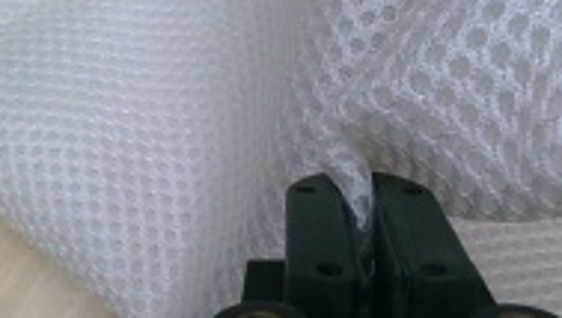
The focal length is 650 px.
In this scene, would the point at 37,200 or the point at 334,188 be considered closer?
the point at 334,188

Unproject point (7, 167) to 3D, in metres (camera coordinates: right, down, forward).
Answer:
(-0.067, 0.003, 0.162)

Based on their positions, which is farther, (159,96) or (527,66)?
(159,96)

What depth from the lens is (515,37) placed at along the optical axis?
9.7 cm

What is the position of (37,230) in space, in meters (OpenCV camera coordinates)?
(-0.059, 0.018, 0.158)

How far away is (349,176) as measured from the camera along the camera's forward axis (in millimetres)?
102

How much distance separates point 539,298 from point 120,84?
119 millimetres

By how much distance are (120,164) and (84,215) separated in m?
0.016

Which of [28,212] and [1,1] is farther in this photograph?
[1,1]

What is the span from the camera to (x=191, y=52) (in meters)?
0.177

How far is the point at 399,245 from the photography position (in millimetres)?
85

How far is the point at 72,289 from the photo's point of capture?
162mm

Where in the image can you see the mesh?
[483, 63]

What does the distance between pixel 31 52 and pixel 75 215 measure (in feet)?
0.169

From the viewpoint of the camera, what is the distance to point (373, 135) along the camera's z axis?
105 millimetres

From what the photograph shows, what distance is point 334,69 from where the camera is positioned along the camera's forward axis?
110 millimetres

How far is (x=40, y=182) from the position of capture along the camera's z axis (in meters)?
0.159

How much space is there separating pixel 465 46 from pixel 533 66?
0.011 metres
